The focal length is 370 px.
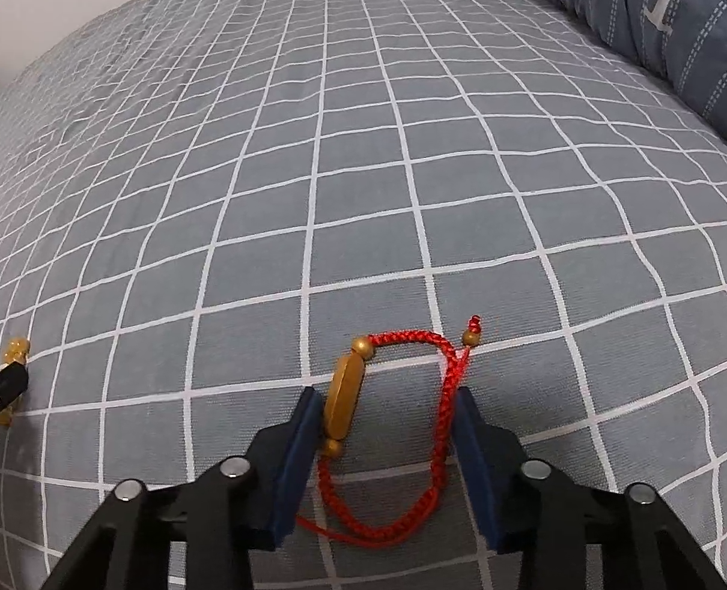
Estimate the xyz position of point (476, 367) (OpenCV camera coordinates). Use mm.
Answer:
(39, 25, 123)

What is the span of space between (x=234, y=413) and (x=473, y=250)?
114mm

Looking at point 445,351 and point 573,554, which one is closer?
point 573,554

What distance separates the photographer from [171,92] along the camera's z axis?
1.016 feet

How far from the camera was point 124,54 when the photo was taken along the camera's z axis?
447 millimetres

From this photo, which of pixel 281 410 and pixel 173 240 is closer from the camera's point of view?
pixel 281 410

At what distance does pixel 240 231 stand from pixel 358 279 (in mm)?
69

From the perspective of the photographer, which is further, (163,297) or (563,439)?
(163,297)

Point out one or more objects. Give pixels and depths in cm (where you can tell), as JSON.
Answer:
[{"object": "red braided cord bracelet", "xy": [444, 397]}, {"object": "blue patterned rolled quilt", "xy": [711, 6]}, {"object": "gold oval charm", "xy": [343, 397], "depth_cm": 11.8}]

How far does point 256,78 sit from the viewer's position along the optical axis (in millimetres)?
286

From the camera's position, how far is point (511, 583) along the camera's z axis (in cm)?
8.5

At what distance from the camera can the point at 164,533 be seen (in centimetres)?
6.1

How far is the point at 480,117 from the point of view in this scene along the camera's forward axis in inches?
8.04

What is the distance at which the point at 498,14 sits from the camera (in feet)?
1.094

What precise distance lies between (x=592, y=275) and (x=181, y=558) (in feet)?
0.645

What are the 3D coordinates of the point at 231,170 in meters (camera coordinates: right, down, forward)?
(-0.081, -0.075, 0.206)

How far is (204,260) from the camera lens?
168 mm

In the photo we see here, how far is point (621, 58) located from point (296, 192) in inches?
15.57
